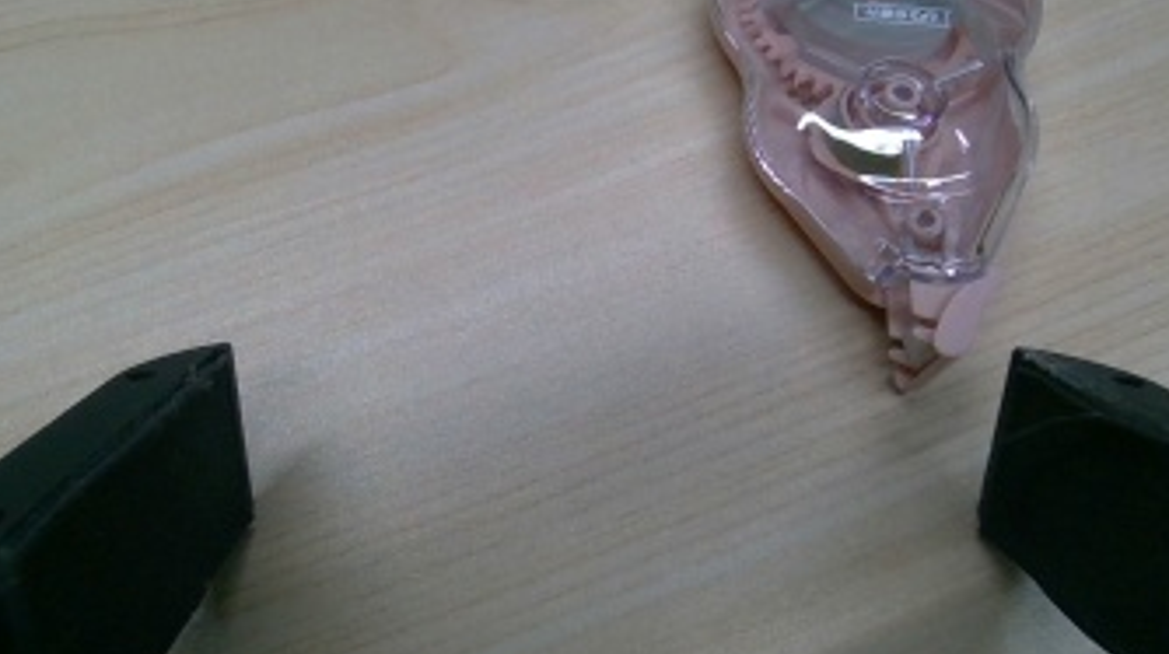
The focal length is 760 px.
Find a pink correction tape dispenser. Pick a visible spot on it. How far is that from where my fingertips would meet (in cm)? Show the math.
Where the fingertips would meet: at (615, 379), depth: about 11.2 cm
Pink correction tape dispenser: at (876, 12), depth: about 12.3 cm
Forward = object depth - fingertip depth = 12.3 - 11.2 = 1.1 cm
Right of the fingertips: about 4.4 cm
Down from the fingertips: about -5.9 cm
Distance = sqrt(forward^2 + right^2 + down^2) = sqrt(1.1^2 + 4.4^2 + (-5.9)^2) = 7.4 cm
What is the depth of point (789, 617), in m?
0.093
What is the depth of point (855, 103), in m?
0.118
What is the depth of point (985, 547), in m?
0.097
